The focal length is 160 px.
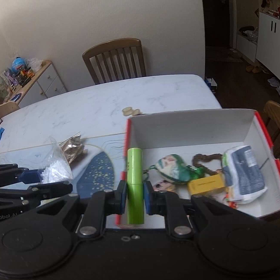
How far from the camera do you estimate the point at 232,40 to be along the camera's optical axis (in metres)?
2.159

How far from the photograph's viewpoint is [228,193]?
0.893 feet

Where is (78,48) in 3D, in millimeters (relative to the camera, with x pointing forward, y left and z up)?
(1086, 490, 749)

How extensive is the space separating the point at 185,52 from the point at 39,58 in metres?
1.262

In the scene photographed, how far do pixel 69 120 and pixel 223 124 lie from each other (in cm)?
49.9

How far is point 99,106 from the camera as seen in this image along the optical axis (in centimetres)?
55.5

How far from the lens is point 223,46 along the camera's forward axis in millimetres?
2353

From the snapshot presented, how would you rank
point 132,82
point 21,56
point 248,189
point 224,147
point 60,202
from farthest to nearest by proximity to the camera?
point 21,56, point 132,82, point 224,147, point 248,189, point 60,202

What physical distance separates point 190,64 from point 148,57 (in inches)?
14.36

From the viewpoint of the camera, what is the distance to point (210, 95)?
0.489 metres

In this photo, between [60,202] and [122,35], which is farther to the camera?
[122,35]

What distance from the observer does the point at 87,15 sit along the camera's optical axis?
87.4cm

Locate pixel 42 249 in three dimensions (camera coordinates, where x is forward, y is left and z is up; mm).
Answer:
(38, 34, -37)

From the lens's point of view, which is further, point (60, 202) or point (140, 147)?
point (140, 147)

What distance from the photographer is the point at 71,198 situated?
0.081 meters

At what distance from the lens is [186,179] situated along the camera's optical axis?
0.287m

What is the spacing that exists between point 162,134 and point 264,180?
24.9cm

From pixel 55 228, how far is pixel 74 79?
1.505 metres

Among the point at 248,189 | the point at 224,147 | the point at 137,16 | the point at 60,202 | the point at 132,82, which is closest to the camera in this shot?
the point at 60,202

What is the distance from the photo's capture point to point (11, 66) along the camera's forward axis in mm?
953

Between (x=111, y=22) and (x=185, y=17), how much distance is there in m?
0.553

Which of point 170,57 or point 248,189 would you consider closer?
point 248,189

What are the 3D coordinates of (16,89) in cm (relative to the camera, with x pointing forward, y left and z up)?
(94.1, 96.6, 41.0)
